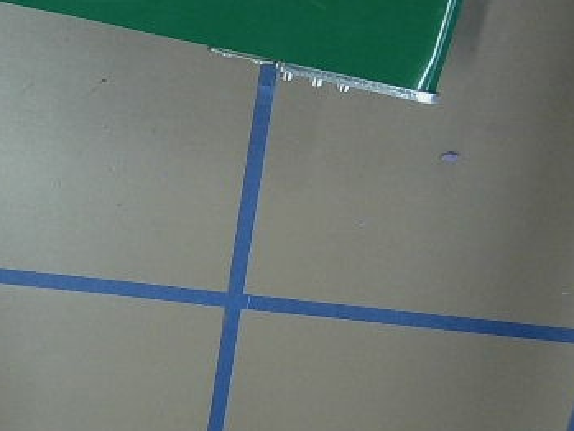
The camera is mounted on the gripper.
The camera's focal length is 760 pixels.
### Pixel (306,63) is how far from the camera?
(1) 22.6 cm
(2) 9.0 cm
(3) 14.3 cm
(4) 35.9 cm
4

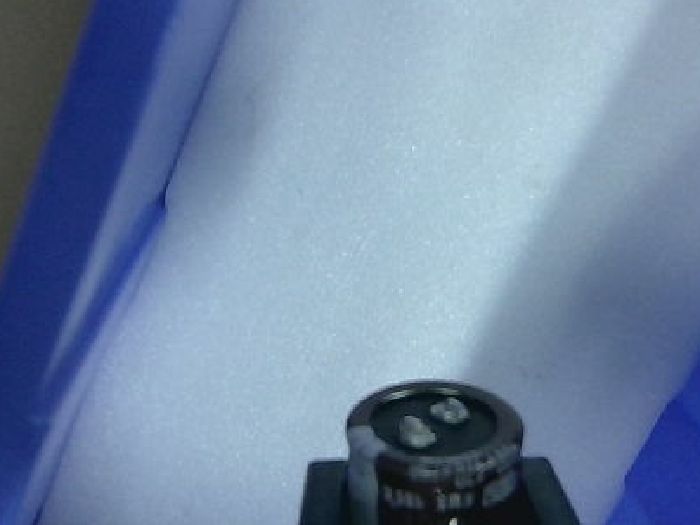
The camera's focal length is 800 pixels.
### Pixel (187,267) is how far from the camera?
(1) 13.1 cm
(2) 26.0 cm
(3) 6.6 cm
2

